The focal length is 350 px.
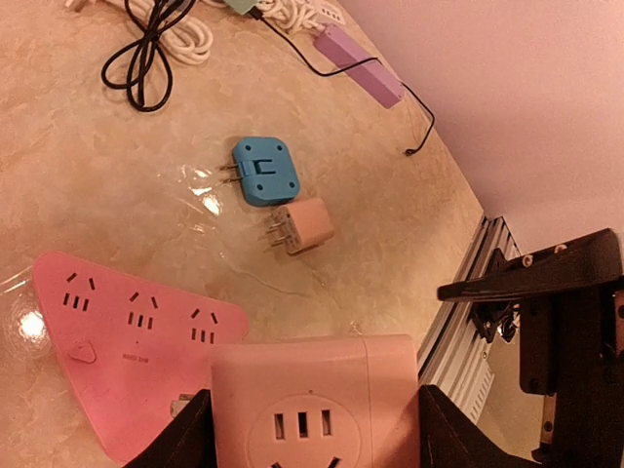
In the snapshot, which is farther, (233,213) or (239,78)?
(239,78)

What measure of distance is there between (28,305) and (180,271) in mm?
118

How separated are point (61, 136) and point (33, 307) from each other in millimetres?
132

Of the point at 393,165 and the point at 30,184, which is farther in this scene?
the point at 393,165

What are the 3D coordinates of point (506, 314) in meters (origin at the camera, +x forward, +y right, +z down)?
(0.520, 0.334, 0.138)

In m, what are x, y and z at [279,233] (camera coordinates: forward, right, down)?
(0.310, -0.030, -0.001)

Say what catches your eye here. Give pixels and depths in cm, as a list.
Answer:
- purple strip (356, 66): 46.3 cm
- pink cube socket (314, 409): 8.1 cm
- peach plug (302, 226): 29.6 cm
- blue plug adapter (262, 171): 30.4 cm
- pink triangular power strip (127, 356): 17.0 cm

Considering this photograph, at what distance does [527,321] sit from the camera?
14.8 cm

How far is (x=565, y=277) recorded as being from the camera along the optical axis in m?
0.11

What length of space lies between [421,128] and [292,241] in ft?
1.28

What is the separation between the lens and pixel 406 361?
8.9cm

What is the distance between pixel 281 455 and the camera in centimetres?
7.7

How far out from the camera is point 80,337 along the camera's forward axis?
15.7 centimetres

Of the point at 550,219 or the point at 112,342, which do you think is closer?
the point at 112,342

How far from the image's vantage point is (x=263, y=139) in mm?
316

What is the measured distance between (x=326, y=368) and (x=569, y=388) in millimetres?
126

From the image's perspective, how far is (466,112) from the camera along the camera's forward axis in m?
0.60

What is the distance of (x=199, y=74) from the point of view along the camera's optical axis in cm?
31.4
